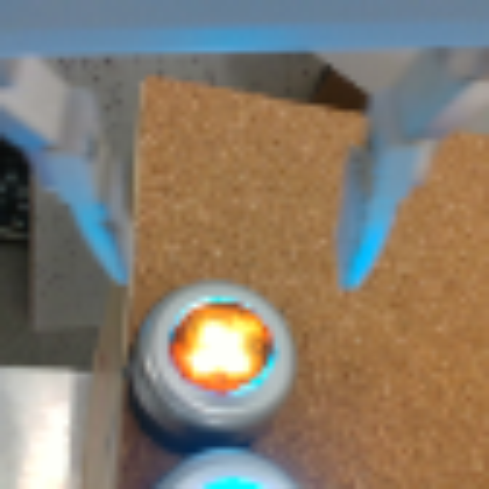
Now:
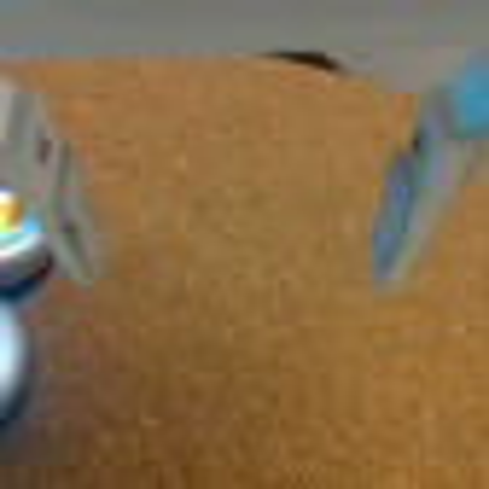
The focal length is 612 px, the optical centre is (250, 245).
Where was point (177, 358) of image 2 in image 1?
out of view
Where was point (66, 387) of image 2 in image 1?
out of view
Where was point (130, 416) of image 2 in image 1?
out of view
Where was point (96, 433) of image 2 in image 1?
out of view
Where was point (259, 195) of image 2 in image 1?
[451, 281]
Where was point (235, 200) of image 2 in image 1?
[431, 291]
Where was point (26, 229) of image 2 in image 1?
[275, 368]
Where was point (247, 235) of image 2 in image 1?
[456, 332]
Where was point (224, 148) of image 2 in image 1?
[400, 231]
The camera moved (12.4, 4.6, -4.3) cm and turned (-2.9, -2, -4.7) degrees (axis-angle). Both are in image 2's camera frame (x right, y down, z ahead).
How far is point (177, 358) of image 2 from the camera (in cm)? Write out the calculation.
Match in image 1: out of view, so can't triangulate
Depth by eye ≈ 32.6 cm
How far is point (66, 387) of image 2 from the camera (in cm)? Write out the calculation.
Match in image 1: out of view, so can't triangulate
Depth by eye ≈ 30.2 cm
